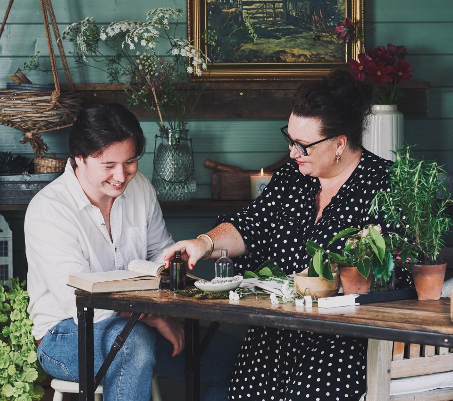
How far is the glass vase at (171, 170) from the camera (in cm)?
495.8
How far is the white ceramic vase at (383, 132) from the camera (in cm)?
487.5
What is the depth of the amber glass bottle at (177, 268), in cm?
389.2
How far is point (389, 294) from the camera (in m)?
3.691
